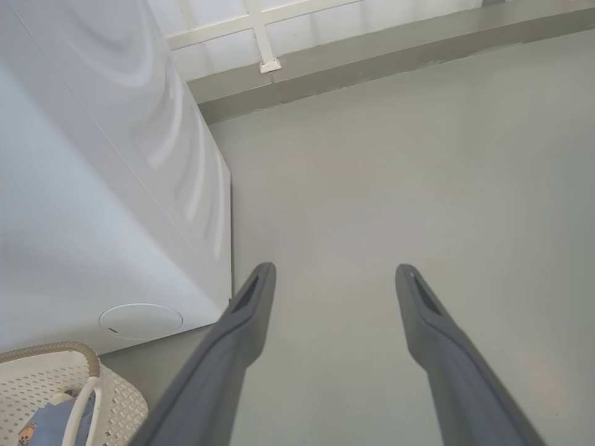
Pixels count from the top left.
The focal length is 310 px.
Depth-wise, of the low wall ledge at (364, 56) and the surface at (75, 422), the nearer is the surface at (75, 422).
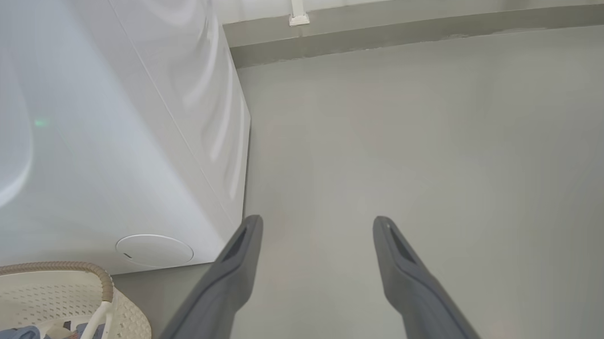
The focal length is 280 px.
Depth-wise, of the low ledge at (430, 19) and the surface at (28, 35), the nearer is the surface at (28, 35).
